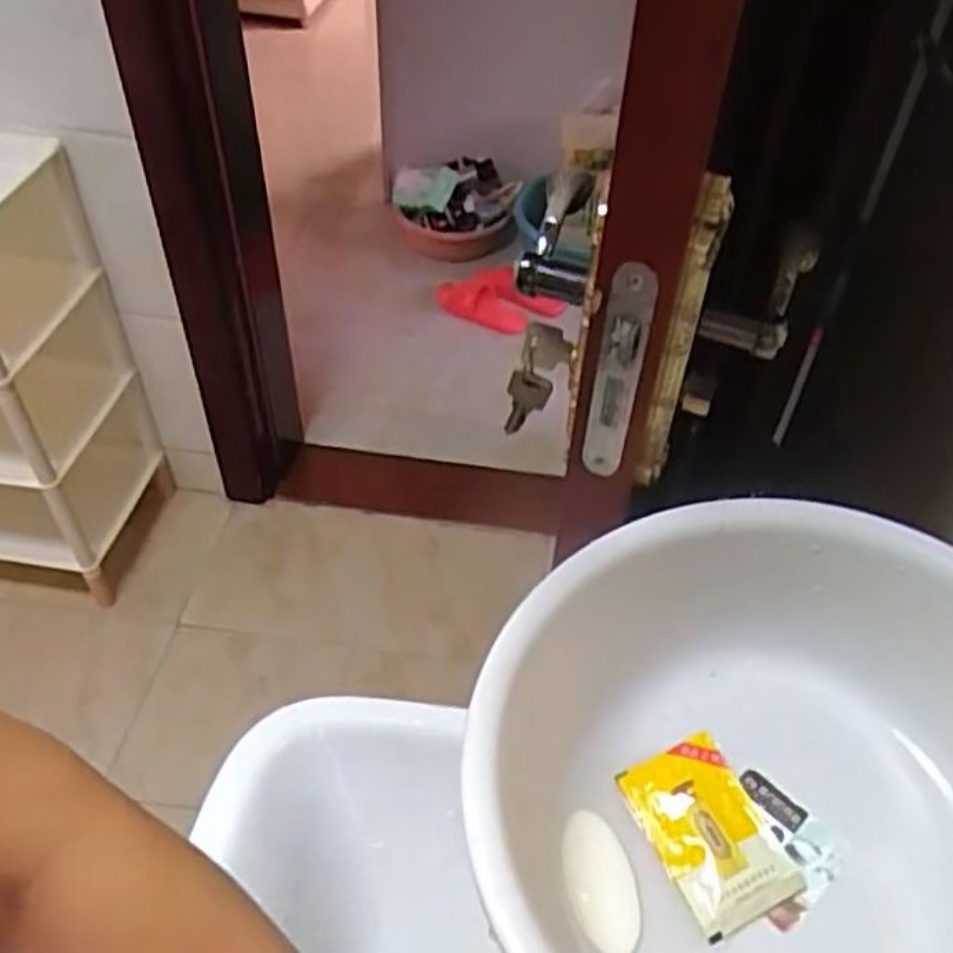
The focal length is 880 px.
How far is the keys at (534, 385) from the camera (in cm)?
54.1
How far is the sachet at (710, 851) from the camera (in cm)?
49.1
